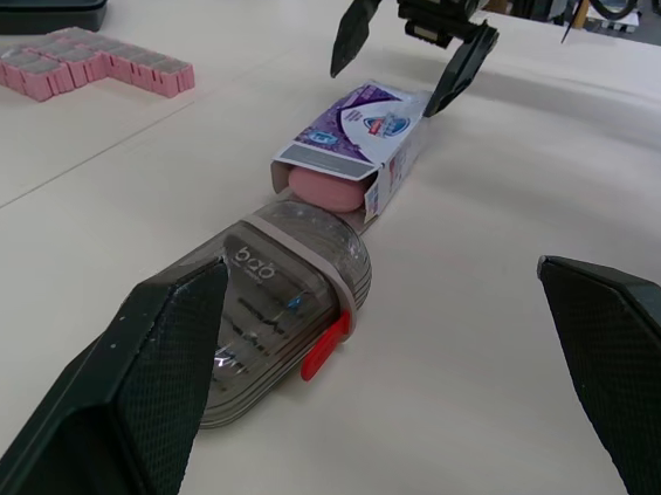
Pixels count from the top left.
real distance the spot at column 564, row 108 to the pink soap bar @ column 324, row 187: 11.6 inches
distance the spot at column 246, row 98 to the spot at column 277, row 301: 11.1 inches
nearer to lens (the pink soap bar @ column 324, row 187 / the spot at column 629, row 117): the pink soap bar @ column 324, row 187
